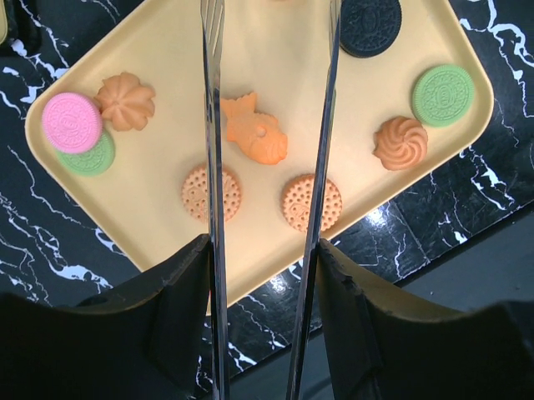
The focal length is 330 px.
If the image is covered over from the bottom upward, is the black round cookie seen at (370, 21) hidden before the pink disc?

No.

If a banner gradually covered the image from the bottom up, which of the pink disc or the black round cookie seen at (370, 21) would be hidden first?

The pink disc.

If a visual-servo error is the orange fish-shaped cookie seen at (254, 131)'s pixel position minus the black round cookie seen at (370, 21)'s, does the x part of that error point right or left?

Left.

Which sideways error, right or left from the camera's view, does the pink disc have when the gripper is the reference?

Left.

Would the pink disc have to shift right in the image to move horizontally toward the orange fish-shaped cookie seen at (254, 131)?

Yes.

